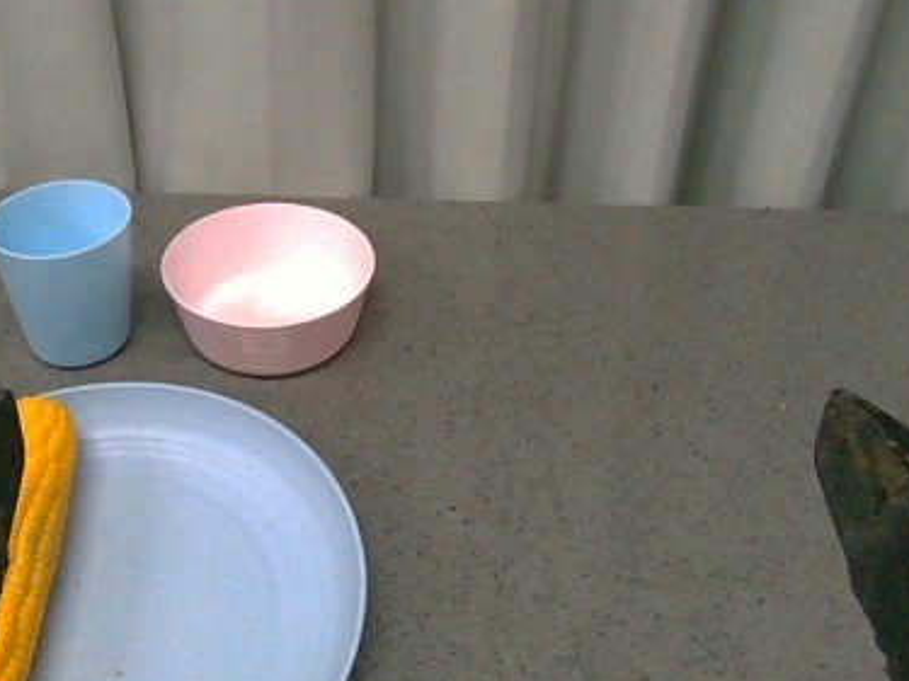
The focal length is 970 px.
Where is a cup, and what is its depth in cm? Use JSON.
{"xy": [64, 306], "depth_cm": 50.3}
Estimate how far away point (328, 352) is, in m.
0.53
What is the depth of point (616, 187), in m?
0.70
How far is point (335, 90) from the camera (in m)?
0.66
